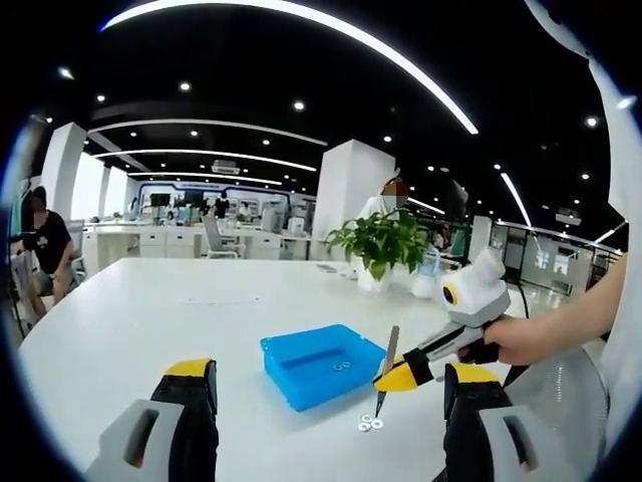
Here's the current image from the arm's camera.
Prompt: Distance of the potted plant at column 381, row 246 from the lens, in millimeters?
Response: Roughly 689 mm from the viewpoint.

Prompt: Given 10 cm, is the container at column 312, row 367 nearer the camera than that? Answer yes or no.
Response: No

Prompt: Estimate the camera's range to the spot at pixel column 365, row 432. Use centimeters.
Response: It's 20.0 cm away.

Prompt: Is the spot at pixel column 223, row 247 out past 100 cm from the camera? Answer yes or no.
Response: Yes

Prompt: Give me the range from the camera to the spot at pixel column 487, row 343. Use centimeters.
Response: It's 17.4 cm away.

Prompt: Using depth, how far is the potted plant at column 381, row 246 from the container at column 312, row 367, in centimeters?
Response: The distance is about 47.1 cm.

